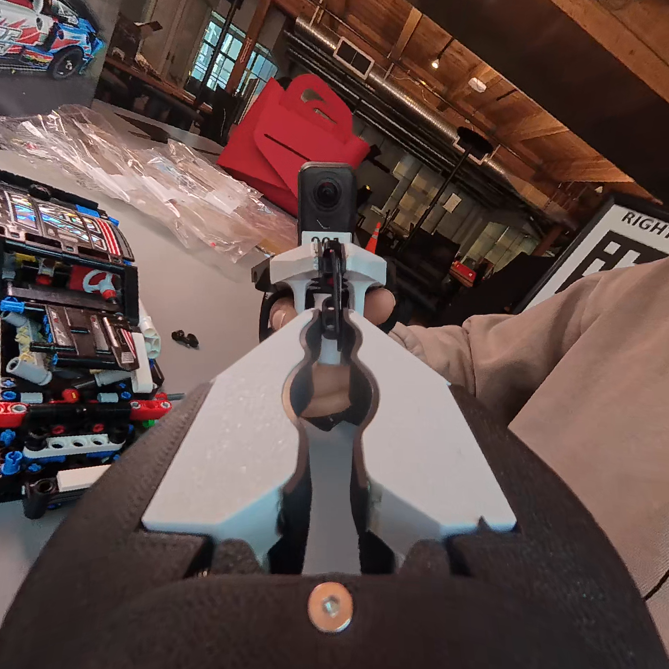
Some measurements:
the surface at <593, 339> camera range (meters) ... 0.309
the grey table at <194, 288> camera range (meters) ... 0.424
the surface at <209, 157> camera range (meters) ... 1.139
